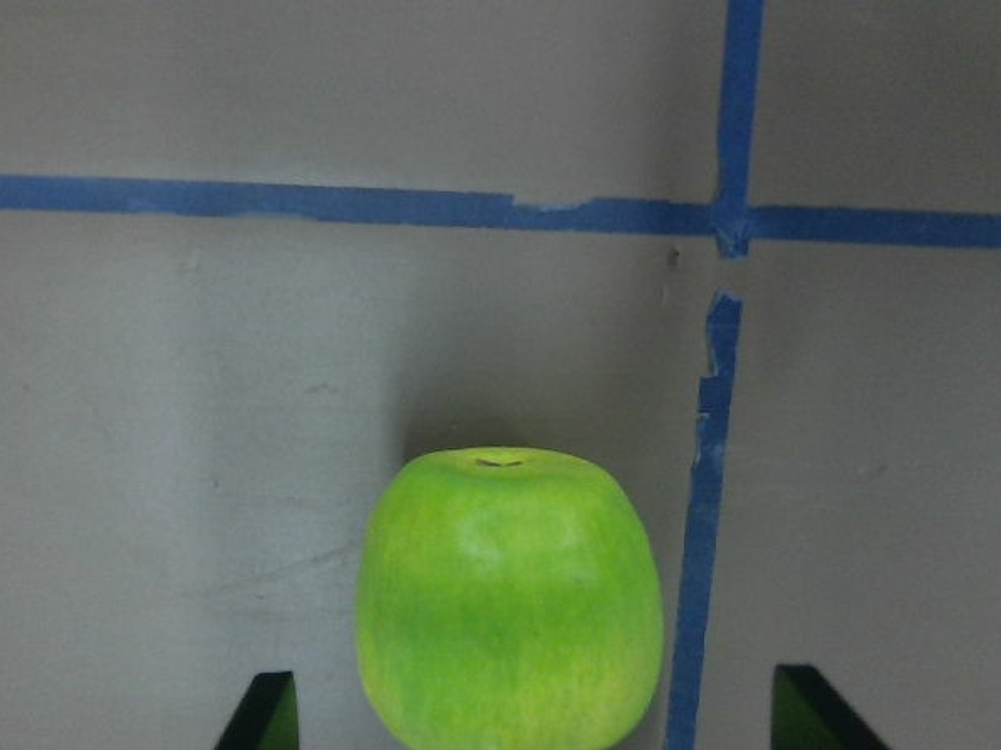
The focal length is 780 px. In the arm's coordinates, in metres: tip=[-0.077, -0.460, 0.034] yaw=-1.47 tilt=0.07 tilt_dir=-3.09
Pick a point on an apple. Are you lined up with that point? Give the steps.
Apple: pixel (508, 613)
Spot straight below the gripper: (524, 647)
Error right in the image: about -0.003 m
Error up in the image: about 0.007 m
Image right, in the arm's axes = (cos(yaw), sin(yaw)) = (cos(-1.47), sin(-1.47)) = (0.101, -0.995)
Image up, in the arm's axes = (-sin(yaw), cos(yaw)) = (0.995, 0.101)
Move = error right * image right + error up * image up = -0.003 * (0.101, -0.995) + 0.007 * (0.995, 0.101) = (0.007, 0.004) m
New position = tip + move = (-0.077, -0.460) + (0.007, 0.004) = (-0.070, -0.456) m
Length of the move = sqrt(0.007^2 + 0.004^2) = 0.008 m
Lined up (within 0.02 m)? 0.008 < 0.02, so yes
